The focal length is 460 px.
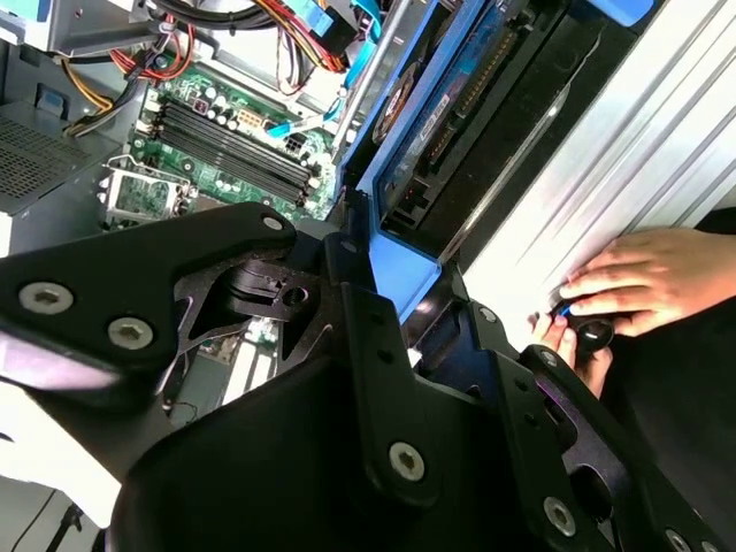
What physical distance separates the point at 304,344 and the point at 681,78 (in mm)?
433

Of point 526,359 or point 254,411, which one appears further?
point 526,359

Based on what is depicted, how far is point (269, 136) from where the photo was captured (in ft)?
1.243

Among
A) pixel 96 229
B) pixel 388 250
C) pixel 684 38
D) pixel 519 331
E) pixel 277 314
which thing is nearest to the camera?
pixel 277 314

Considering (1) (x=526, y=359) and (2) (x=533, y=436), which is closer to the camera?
(2) (x=533, y=436)

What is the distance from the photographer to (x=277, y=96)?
0.375 m

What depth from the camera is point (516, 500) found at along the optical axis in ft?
0.229

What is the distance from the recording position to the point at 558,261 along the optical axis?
0.471m

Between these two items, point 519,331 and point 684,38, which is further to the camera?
point 519,331

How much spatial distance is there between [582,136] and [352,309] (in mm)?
394

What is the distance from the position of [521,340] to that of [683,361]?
186 mm

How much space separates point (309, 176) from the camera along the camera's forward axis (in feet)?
1.298

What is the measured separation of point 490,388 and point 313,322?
40 millimetres

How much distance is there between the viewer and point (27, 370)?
2.40 inches

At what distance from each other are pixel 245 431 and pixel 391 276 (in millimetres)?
81

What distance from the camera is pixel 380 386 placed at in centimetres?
7.5

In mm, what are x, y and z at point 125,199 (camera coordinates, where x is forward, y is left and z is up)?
(411, 218, 67)

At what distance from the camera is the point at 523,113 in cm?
12.4

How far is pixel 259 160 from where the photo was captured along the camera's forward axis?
390 mm

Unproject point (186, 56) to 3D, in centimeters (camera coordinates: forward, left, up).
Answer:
(34.0, 13.5, 16.3)

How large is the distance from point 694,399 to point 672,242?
0.190 m

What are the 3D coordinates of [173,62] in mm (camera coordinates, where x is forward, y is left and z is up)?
(354, 152, 166)

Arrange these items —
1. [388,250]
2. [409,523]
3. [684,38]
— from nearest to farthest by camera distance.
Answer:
[409,523], [388,250], [684,38]
